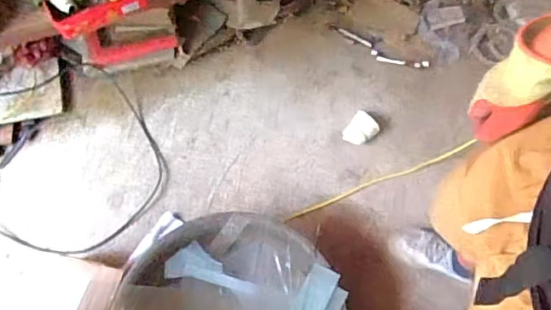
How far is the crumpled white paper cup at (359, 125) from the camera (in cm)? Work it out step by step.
Opposite edges: (368, 112), (346, 142)
Real span ≈ 11.0 cm
Apparent span = √((368 - 346)² + (142 - 112)²) = 37 px
Focal length ≈ 510 px
Depth = focal length × real span / apparent span = 510 × 11.0 / 37 = 151.6 cm
